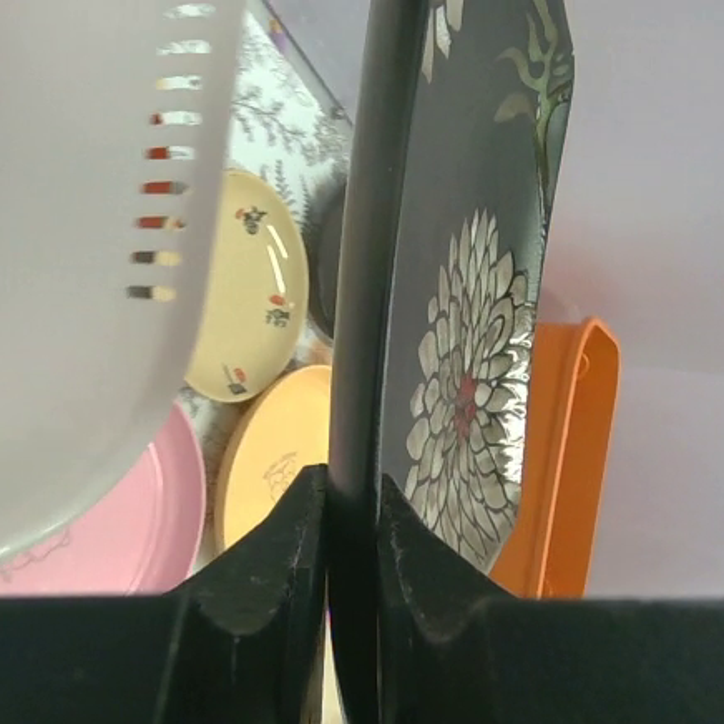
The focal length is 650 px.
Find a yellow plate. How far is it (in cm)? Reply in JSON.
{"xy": [259, 273], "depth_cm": 47.1}
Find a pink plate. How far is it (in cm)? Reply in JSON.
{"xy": [133, 543], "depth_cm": 40.4}
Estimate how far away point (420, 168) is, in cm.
15.0
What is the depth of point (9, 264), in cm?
25.2
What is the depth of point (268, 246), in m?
0.474
